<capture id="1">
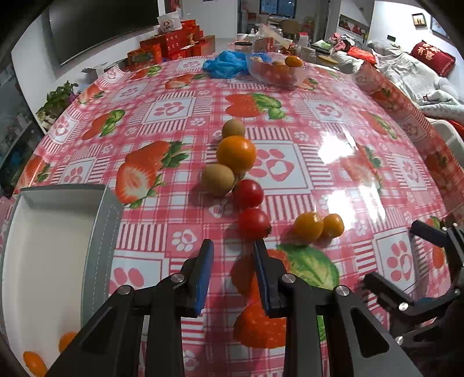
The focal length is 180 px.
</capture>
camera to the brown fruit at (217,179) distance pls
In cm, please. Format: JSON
{"value_cm": 13.9}

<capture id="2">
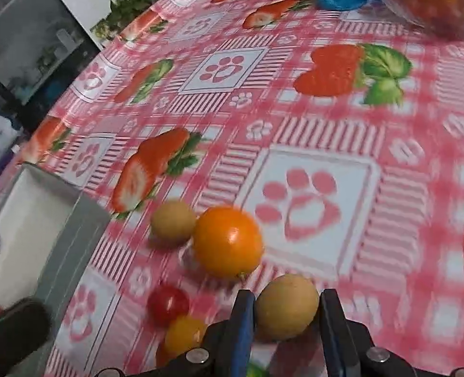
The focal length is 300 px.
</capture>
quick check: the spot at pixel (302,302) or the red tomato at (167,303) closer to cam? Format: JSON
{"value": "spot at pixel (302,302)"}

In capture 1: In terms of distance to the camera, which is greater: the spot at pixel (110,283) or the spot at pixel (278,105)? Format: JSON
{"value": "spot at pixel (278,105)"}

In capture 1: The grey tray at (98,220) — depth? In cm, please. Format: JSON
{"value_cm": 10.5}

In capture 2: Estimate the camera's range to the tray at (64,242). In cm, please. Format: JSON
{"value_cm": 19.2}

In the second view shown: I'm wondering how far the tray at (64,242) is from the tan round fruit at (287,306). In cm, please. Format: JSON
{"value_cm": 17.1}

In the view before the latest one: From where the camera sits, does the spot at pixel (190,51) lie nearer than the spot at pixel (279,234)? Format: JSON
{"value": false}

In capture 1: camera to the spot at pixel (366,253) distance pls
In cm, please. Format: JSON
{"value_cm": 12.4}

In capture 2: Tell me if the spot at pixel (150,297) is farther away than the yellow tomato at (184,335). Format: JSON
{"value": true}

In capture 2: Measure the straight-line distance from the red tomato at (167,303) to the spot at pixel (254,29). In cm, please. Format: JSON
{"value_cm": 29.8}

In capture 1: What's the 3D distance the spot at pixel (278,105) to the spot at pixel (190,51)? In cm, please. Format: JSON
{"value_cm": 247.7}

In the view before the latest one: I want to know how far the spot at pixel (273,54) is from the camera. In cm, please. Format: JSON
{"value_cm": 29.9}

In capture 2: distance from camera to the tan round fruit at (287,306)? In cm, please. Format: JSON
{"value_cm": 10.1}

